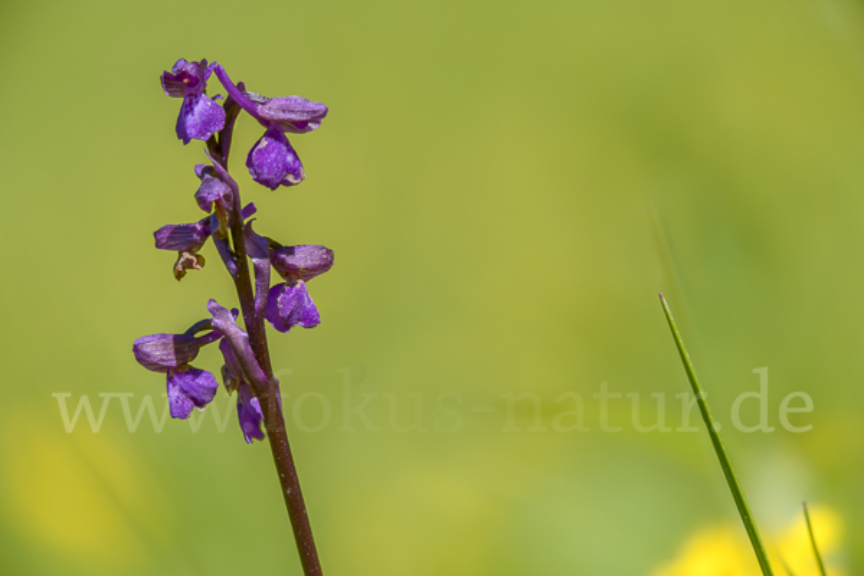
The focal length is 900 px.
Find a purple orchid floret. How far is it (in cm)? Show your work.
Position in the image: (274, 140)
Edge pixels: (218, 65), (294, 185)
Size in the image = √((294 − 218)² + (185 − 65)²) = 142 px
True size ≈ 1.9 cm
Depth = focal length × true size / size in the image = 900 × 1.9 / 142 = 12.0 cm
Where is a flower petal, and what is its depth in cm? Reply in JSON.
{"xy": [294, 113], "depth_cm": 12.2}
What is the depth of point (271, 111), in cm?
12.2
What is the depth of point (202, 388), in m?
0.13
